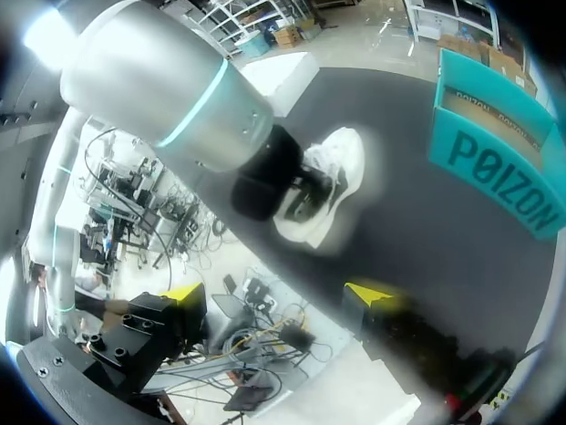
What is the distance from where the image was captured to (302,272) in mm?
398

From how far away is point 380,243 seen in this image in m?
0.337

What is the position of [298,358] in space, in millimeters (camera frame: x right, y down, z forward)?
(96, 823, 855)

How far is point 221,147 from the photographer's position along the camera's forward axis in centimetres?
14.5

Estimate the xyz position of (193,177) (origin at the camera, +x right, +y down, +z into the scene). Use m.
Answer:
(-0.381, -0.152, 0.753)

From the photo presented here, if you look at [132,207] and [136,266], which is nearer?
[132,207]

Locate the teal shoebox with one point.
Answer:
(493, 160)

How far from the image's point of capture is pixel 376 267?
0.325m

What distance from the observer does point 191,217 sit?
6.318 feet

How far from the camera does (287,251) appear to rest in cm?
43.0

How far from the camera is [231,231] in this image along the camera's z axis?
54.0cm

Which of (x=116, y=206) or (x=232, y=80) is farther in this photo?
(x=116, y=206)

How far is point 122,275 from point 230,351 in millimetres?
3755

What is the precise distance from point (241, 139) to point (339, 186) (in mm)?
256

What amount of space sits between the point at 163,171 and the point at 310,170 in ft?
11.207

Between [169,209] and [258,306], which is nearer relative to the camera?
[258,306]

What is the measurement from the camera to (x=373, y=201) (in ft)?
1.211

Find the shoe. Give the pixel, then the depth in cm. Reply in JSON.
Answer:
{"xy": [342, 169], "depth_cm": 36.1}

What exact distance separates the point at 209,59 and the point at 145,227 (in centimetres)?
215.4
